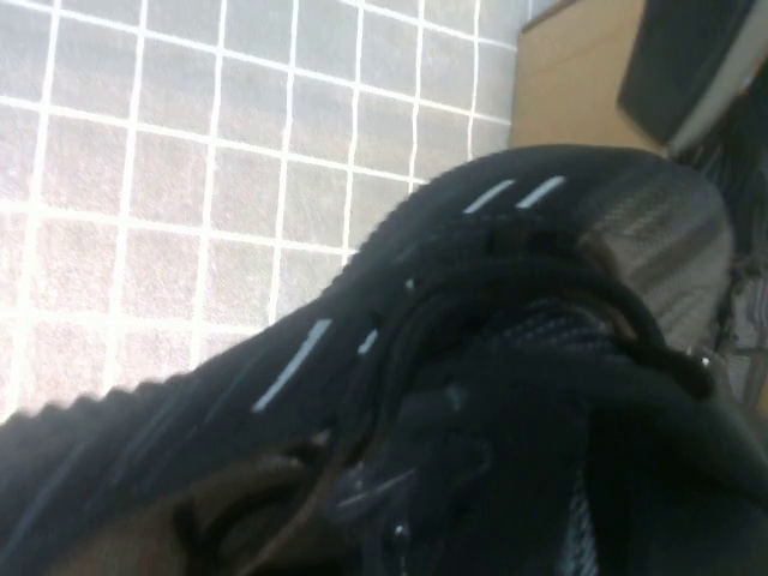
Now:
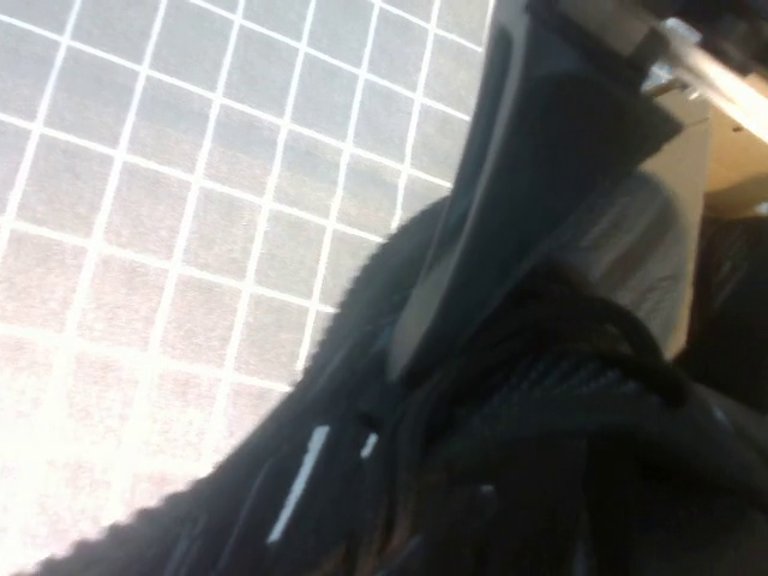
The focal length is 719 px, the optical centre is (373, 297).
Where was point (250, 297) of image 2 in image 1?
[209, 244]
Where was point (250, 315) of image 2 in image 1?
[211, 262]
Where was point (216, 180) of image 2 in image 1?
[154, 122]
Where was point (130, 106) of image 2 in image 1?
[47, 52]
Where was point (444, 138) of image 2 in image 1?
[394, 46]
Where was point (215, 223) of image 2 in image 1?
[160, 170]
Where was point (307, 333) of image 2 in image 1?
[275, 273]
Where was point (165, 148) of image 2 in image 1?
[92, 94]
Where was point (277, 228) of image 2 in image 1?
[228, 167]
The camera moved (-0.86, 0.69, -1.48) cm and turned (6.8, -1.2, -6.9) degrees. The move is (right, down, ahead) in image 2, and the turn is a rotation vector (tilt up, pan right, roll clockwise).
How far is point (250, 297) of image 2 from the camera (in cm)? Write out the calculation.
In image 1: (209, 244)
Lens distortion: small
With the camera's turn undone = (209, 244) rotated by (-6.8, 1.2, 6.9) degrees = (228, 311)
Parallax in x = 228 - 250 = -22 px
Pixels from centre = 228 - 373 = -145 px
Depth = (focal length · move right - pixels from centre · move ahead) / parallax = (719 · (-0.86) - (-145) · (-1.48)) / (-22) = (-618.34 - 214.6) / (-22) = -832.94 / (-22) = 37.9 cm
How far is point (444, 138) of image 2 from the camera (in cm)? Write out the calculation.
In image 1: (394, 46)
Lens distortion: small
With the camera's turn undone = (394, 46) rotated by (-6.8, 1.2, 6.9) degrees = (432, 143)
Parallax in x = 432 - 444 = -12 px
Pixels from centre = 432 - 373 = 59 px
Depth = (focal length · move right - pixels from centre · move ahead) / parallax = (719 · (-0.86) - 59 · (-1.48)) / (-12) = (-618.34 - (-87.32)) / (-12) = -531.02 / (-12) = 44.3 cm
